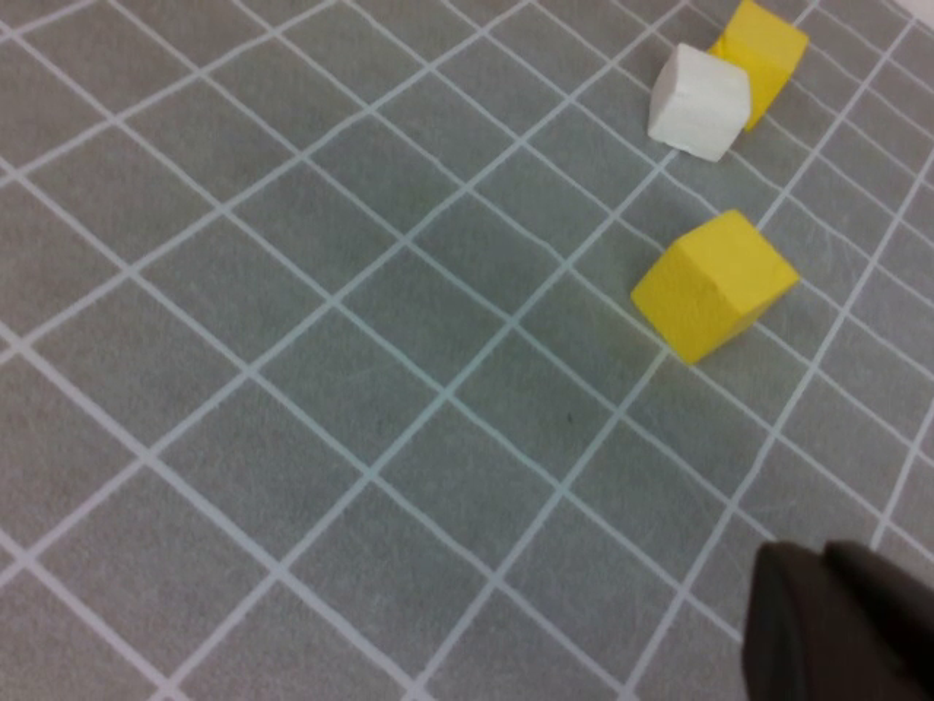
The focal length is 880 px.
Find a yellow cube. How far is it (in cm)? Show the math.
Position in the image: (721, 273)
Edges: (660, 333), (762, 237)
Span in the image = sqrt((762 - 660)^2 + (333 - 237)^2) = 140 px
Physical span ≈ 4.9 cm
Distance = focal length * physical span / span in the image = 880 * 4.9 / 140 = 30.8 cm
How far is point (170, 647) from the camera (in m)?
0.225
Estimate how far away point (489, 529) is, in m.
0.269
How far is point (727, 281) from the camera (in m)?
0.304
